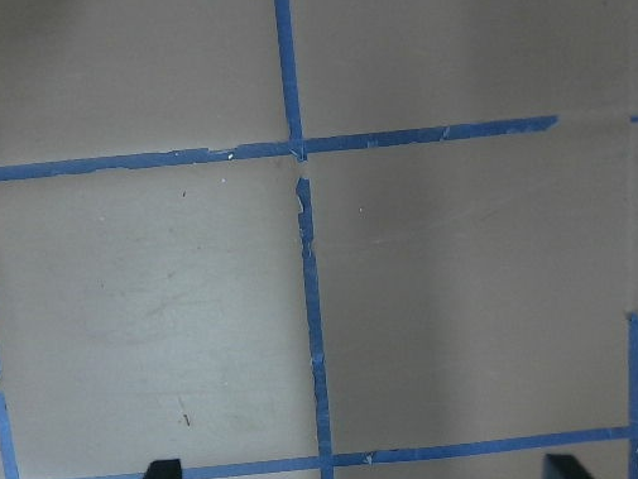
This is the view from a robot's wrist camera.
Prompt: From the camera, how far is the point at [49, 326]?
Options: 42.5 centimetres | 63.3 centimetres
Response: 42.5 centimetres

Prompt: Tell me the distance from the viewpoint to the point at [361, 460].
Options: 96.8 centimetres | 209.9 centimetres | 44.6 centimetres
Response: 44.6 centimetres

Prompt: distance camera the point at [327, 459]
Options: 21.1 centimetres | 93.8 centimetres | 44.5 centimetres | 197.7 centimetres
Response: 44.5 centimetres

Prompt: the depth at the point at [514, 413]?
Options: 44.5 centimetres | 66.4 centimetres
Response: 44.5 centimetres

Prompt: Is the point at [397, 445] in excess of 90 centimetres from the lens?
Options: Yes | No
Response: No

Prompt: The point at [219, 338] — depth?
Options: 18.7 centimetres | 65.3 centimetres | 43.1 centimetres | 28.4 centimetres
Response: 43.1 centimetres

Prompt: So how far is the point at [219, 338] from the point at [49, 326]?
Options: 12.4 centimetres | 19.7 centimetres | 49.7 centimetres | 31.3 centimetres
Response: 12.4 centimetres

Prompt: distance from camera to the point at [598, 70]?
Options: 274.9 centimetres | 77.9 centimetres | 146.3 centimetres | 41.4 centimetres
Response: 41.4 centimetres

